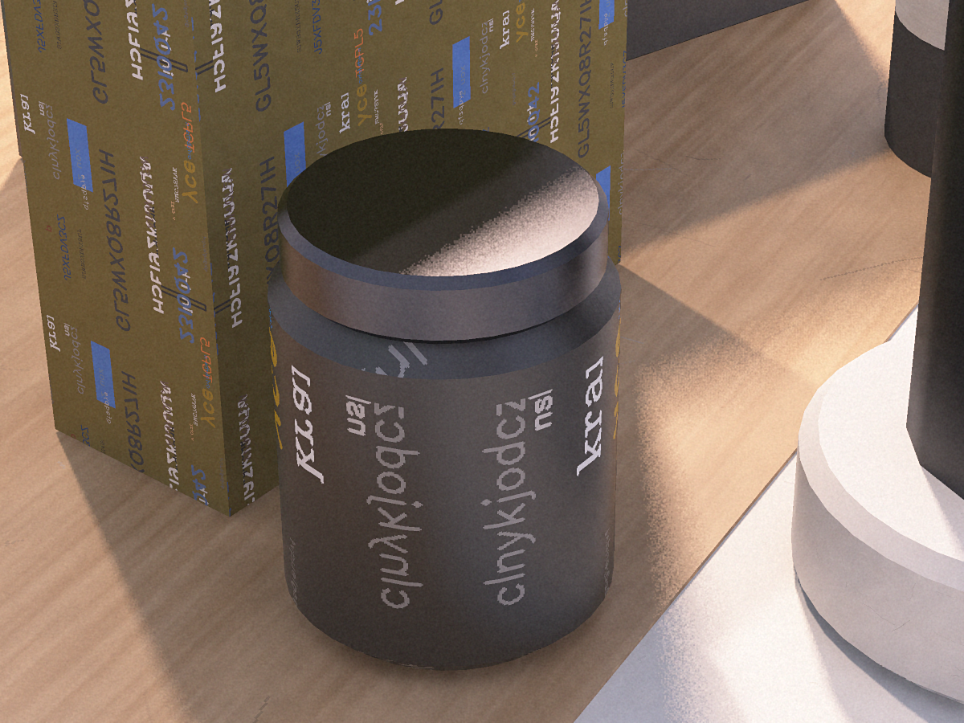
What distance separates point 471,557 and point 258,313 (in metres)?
0.09

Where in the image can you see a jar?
(446, 396)

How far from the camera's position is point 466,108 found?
577mm

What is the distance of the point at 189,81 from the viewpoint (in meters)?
0.50

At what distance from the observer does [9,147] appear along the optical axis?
0.72 metres

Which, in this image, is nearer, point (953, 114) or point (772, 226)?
point (953, 114)

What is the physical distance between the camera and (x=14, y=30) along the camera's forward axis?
0.53 m

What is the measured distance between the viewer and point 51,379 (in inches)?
22.87

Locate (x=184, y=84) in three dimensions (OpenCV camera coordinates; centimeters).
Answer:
(-6.1, -5.7, 50.2)

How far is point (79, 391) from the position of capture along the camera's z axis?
0.57 meters

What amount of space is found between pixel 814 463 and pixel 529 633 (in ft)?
0.23

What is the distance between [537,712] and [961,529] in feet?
0.31

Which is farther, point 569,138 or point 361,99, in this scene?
point 569,138

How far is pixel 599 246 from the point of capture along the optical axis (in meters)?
0.48

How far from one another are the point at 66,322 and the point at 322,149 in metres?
0.08

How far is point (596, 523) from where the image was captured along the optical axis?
506 millimetres

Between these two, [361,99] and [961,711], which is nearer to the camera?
[961,711]

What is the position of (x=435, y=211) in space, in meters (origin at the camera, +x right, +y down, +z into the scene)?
(-0.009, -0.030, 0.481)
